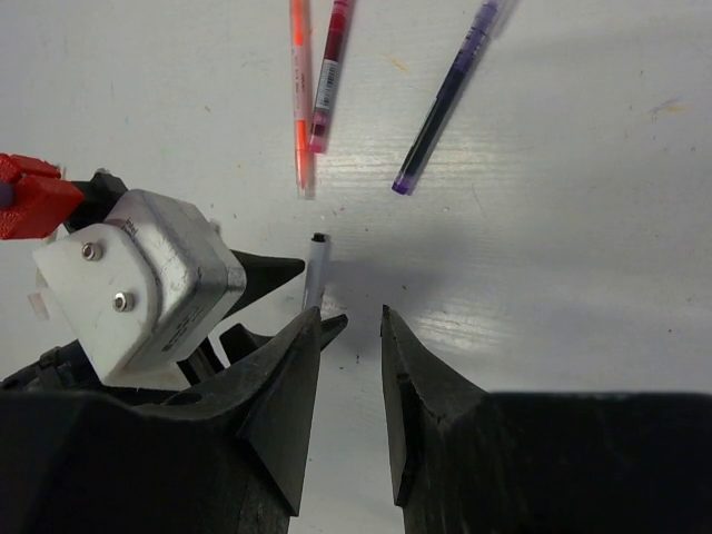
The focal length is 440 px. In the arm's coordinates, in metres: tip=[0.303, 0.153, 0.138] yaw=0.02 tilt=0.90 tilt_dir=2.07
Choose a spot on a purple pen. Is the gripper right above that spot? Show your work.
Purple pen: pixel (481, 30)
Spot straight below the gripper: (466, 274)
Offset right in the image ≈ 0.008 m
Offset up in the image ≈ 0.134 m
Image right, in the arm's axes = (cos(yaw), sin(yaw)) = (cos(0.02), sin(0.02)) = (1.000, 0.020)
Image up, in the arm's axes = (-sin(yaw), cos(yaw)) = (-0.020, 1.000)
Move = offset right × image right + offset up × image up = 0.008 × (1.000, 0.020) + 0.134 × (-0.020, 1.000) = (0.005, 0.134) m
Target = tip + move = (0.303, 0.153) + (0.005, 0.134) = (0.308, 0.287) m
Length of the move = √(0.005² + 0.134²) = 0.134 m
Lined up (within 0.02 m)? 0.134 ≥ 0.02, so no
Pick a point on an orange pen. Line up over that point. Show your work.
Orange pen: pixel (300, 132)
Spot straight below the gripper: (466, 274)
Offset right in the image ≈ -0.113 m
Offset up in the image ≈ 0.090 m
Image right, in the arm's axes = (cos(yaw), sin(yaw)) = (cos(0.02), sin(0.02)) = (1.000, 0.020)
Image up, in the arm's axes = (-sin(yaw), cos(yaw)) = (-0.020, 1.000)
Move = offset right × image right + offset up × image up = -0.113 × (1.000, 0.020) + 0.090 × (-0.020, 1.000) = (-0.115, 0.088) m
Target = tip + move = (0.303, 0.153) + (-0.115, 0.088) = (0.188, 0.241) m
Length of the move = √((-0.115)² + 0.088²) = 0.145 m
Lined up to begin with (within 0.02 m)? 0.145 ≥ 0.02, so no
